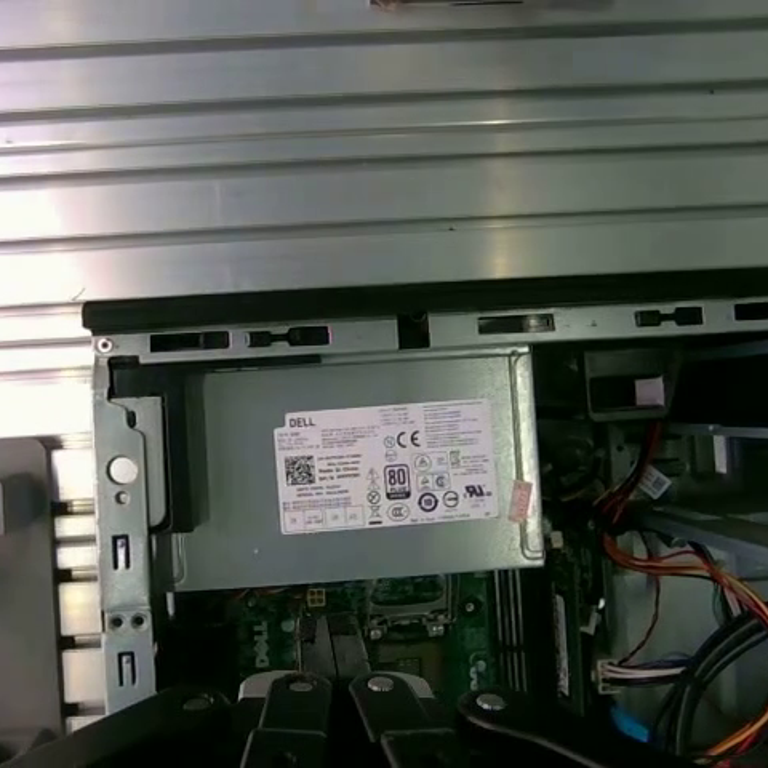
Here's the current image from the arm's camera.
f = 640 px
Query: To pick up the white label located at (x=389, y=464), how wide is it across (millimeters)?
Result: Around 42 millimeters.
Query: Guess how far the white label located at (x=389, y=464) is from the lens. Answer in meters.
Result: Around 0.22 meters.
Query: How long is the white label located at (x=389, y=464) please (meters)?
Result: Around 0.08 meters.
